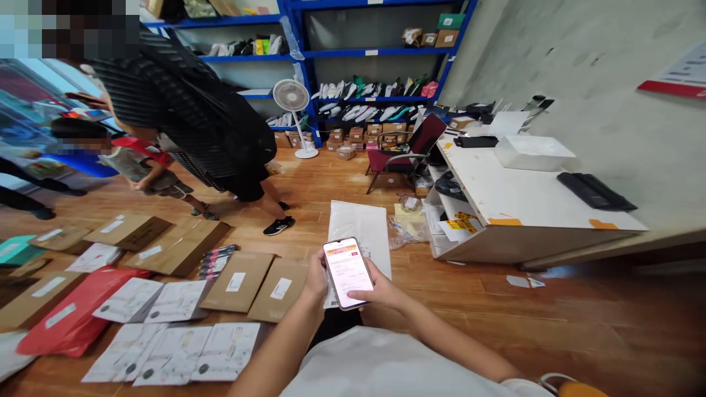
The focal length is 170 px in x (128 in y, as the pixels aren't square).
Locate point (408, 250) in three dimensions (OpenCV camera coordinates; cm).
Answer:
(48.3, 58.6, 144.3)

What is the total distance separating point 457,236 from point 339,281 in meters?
0.99

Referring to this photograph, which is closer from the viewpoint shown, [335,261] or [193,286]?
[335,261]

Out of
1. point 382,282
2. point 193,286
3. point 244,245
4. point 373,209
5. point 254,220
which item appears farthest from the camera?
point 254,220

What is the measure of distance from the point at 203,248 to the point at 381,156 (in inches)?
79.04

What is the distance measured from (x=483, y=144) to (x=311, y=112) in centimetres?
193.0

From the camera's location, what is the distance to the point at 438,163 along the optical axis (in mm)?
1623

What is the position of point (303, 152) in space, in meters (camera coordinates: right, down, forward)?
(-0.700, -0.900, 2.583)

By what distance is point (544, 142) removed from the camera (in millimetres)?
1019

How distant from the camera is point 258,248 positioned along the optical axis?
145.7 centimetres

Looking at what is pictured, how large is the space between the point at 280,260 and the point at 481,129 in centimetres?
203.2

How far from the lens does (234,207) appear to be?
77.31 inches

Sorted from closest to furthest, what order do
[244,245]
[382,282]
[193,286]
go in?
[382,282], [193,286], [244,245]

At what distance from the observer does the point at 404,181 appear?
2.12 m

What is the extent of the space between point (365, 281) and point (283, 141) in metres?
2.92

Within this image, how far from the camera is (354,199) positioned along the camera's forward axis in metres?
1.87

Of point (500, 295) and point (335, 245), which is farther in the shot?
point (500, 295)

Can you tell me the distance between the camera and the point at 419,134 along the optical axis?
156.7cm

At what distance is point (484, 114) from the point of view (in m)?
1.64

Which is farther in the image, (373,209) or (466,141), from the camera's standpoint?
(466,141)

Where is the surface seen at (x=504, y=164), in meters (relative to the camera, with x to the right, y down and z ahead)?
(0.909, -0.257, 1.016)

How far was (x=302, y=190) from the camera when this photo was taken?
1947 millimetres

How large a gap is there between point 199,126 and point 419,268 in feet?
5.71
